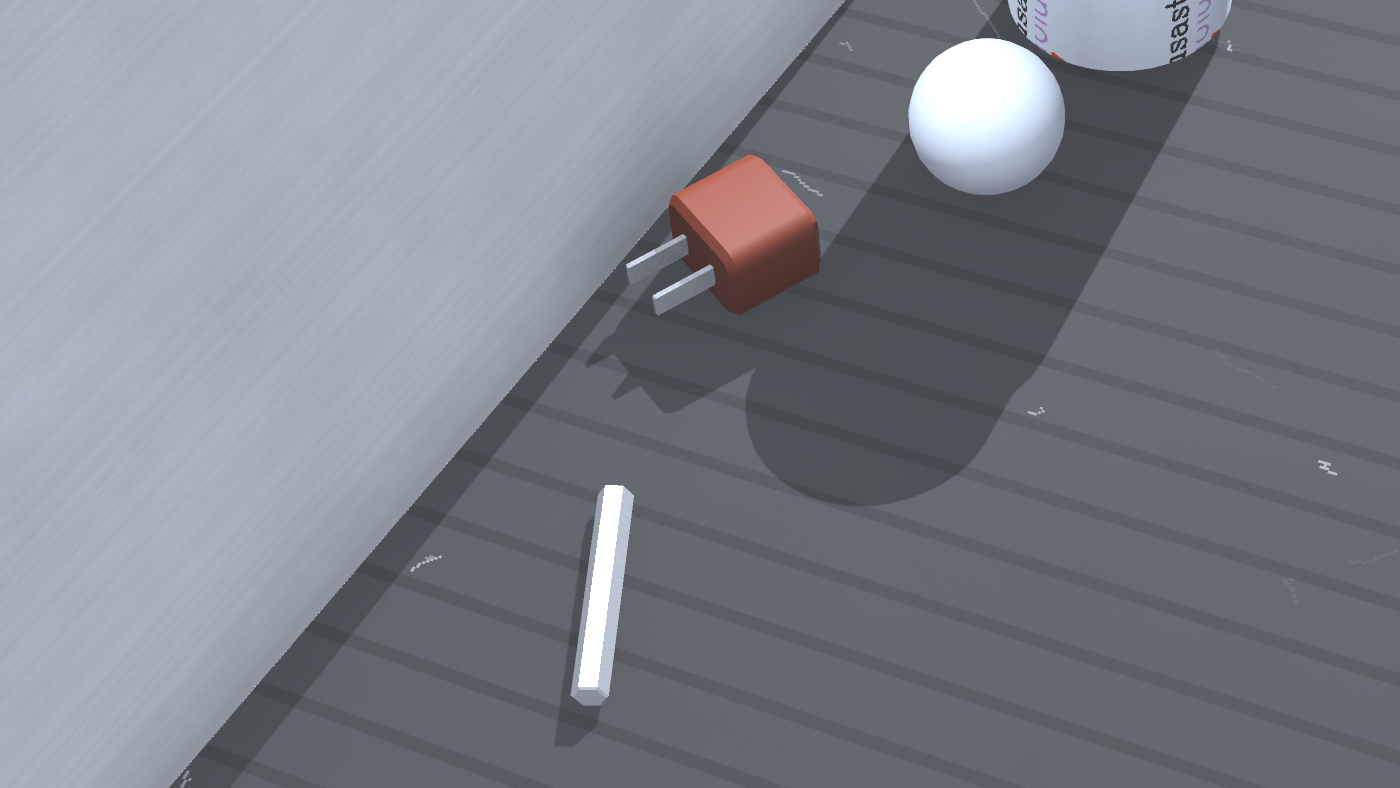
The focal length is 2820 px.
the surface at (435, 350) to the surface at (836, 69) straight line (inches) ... 6.3
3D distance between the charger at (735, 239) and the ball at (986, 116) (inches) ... 2.7
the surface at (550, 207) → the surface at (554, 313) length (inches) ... 1.4
